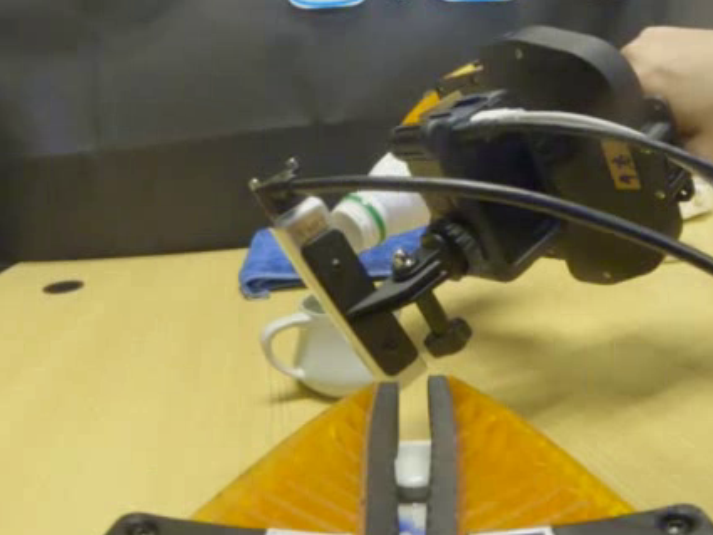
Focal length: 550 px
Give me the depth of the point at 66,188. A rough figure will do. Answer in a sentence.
The camera is 756 millimeters from the point at 66,188.

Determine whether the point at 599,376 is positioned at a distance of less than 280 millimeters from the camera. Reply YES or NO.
NO

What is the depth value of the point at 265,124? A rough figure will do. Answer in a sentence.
Its depth is about 753 millimeters.

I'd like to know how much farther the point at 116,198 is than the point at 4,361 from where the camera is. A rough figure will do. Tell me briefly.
326 millimeters, approximately.

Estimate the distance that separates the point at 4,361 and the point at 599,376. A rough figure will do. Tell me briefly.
Straight line: 528 millimeters.

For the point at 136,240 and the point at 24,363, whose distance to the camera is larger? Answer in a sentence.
The point at 136,240 is further away.

